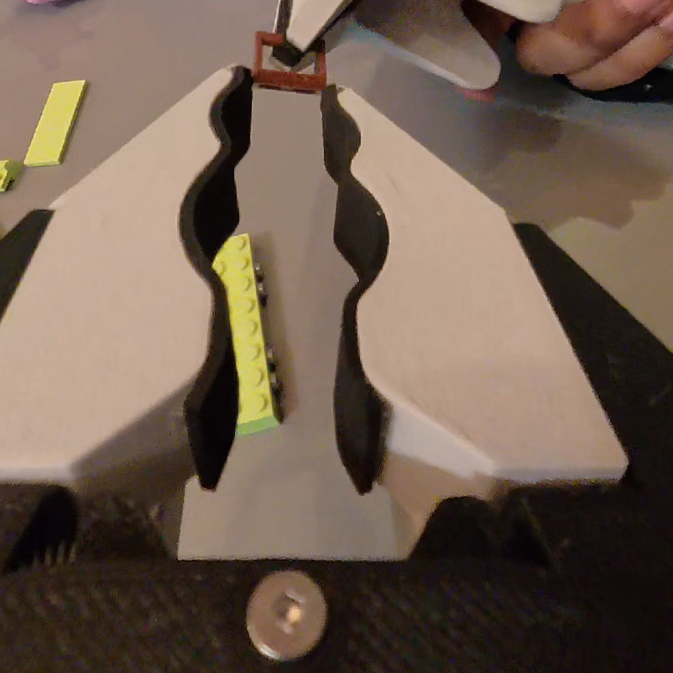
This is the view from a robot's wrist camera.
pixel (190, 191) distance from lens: 9.7 centimetres.
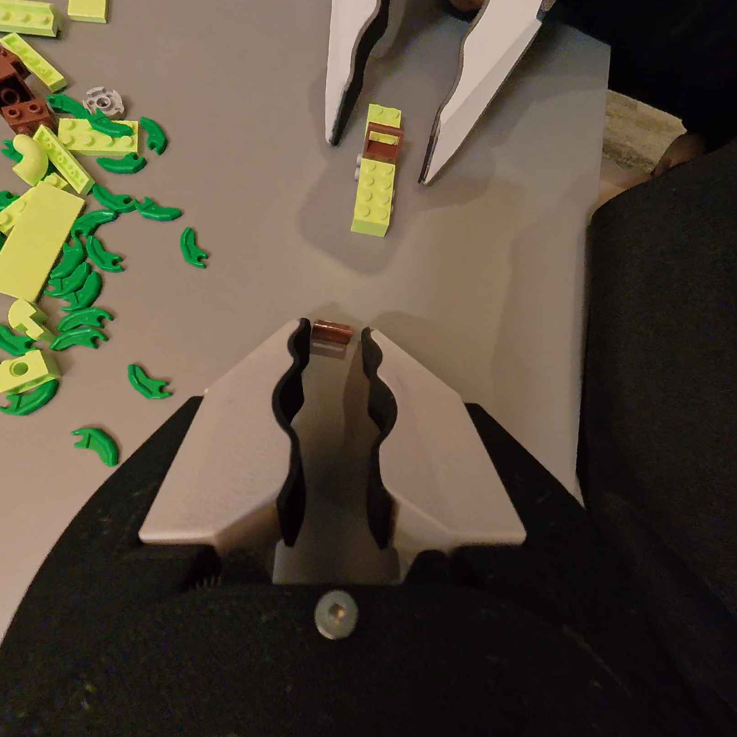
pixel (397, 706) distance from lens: 4.3 centimetres.
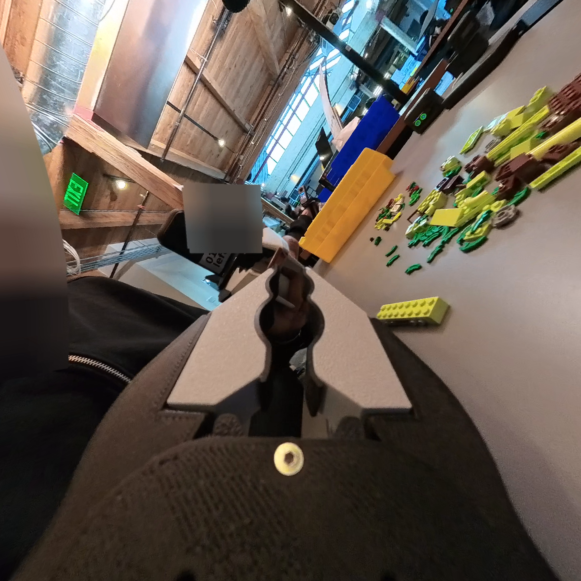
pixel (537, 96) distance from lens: 21.0 centimetres.
